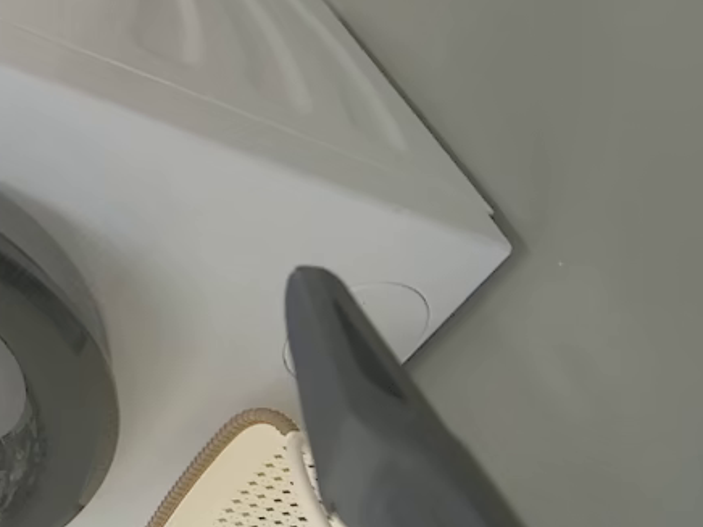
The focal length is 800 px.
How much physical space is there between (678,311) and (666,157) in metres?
0.096

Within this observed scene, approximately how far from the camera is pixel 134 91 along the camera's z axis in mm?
424

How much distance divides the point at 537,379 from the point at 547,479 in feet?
0.204

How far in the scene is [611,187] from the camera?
0.579 metres

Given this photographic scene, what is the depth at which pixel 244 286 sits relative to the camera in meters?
0.530

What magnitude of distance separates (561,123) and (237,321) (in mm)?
270

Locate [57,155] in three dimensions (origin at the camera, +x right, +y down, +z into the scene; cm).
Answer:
(-15.5, -5.6, 40.6)

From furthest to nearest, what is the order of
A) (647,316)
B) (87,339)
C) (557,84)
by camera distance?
(557,84)
(647,316)
(87,339)

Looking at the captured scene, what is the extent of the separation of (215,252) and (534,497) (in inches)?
9.94

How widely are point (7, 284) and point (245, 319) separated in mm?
193

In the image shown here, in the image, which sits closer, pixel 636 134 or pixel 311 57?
pixel 636 134

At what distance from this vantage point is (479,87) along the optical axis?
27.00 inches

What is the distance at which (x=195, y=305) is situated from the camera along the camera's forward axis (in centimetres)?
52.5

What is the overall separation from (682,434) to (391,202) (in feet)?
0.648

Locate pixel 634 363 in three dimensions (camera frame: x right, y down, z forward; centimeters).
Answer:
(15.8, 5.6, 54.4)

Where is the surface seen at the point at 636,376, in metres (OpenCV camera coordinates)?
(0.158, 0.063, 0.541)

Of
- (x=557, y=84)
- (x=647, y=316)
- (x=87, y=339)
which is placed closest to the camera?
(x=87, y=339)

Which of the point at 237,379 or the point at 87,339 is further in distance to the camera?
the point at 237,379

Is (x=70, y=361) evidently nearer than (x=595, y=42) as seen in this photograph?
Yes

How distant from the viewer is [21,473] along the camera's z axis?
0.531 meters

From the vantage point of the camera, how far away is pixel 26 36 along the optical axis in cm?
39.5

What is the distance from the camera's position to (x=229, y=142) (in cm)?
45.4

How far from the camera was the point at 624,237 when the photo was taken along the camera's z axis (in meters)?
0.565
